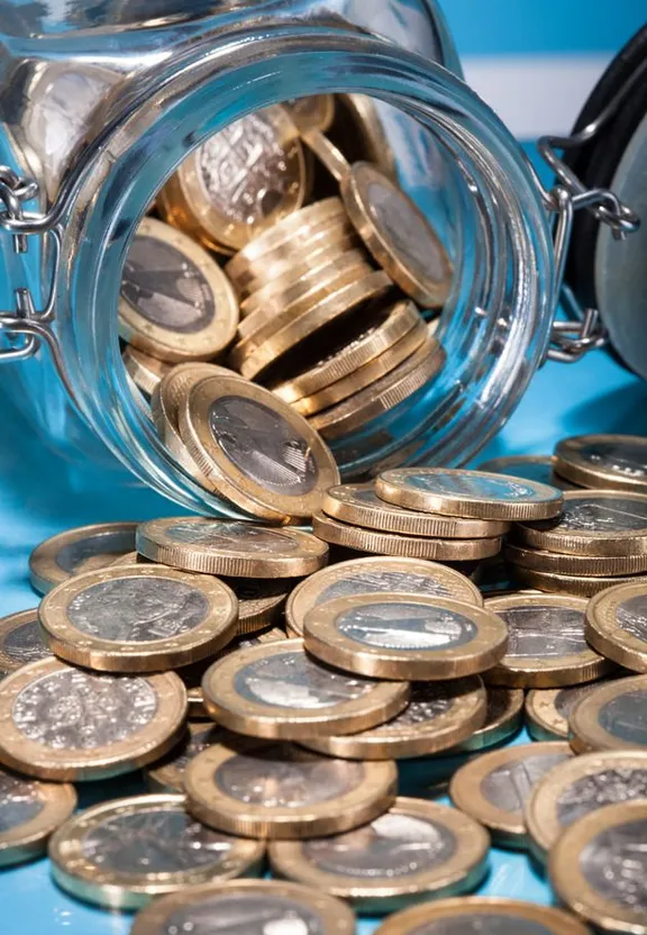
camera depth of the coin near 391,858:
228 millimeters
length estimate for the coin near 391,858:
23 millimeters
